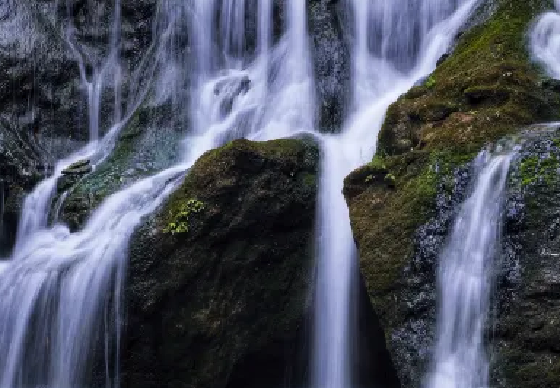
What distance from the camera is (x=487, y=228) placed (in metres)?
8.80

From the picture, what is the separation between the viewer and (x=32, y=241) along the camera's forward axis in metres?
13.2

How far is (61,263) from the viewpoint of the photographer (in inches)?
451

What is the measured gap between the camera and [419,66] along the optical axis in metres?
15.5

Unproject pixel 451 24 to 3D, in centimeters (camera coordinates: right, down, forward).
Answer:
(300, -298, 1575)

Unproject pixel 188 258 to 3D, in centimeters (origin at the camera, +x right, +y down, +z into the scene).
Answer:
(-112, 79, 1083)

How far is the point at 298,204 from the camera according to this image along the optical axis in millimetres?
11227

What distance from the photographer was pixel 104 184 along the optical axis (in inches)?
537

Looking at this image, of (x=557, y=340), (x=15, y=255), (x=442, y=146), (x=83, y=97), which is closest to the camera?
(x=557, y=340)

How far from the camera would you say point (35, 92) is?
1594 cm

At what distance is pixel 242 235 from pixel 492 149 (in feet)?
10.7

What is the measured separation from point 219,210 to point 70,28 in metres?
7.67

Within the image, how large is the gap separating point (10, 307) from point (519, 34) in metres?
8.11

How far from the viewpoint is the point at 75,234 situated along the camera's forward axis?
41.0 ft

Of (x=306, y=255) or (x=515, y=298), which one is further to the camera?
(x=306, y=255)

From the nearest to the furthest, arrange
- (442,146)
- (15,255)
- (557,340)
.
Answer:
(557,340), (442,146), (15,255)

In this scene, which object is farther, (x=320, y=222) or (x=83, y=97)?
(x=83, y=97)

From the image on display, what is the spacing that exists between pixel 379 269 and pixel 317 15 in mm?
8130

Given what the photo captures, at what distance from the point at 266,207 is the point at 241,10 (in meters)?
6.88

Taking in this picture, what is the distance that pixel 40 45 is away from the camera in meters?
16.3

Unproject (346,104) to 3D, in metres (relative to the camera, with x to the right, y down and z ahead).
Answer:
(1.11, -1.51, 14.99)

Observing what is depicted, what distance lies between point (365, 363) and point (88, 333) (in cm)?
341

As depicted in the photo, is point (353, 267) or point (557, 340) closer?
point (557, 340)
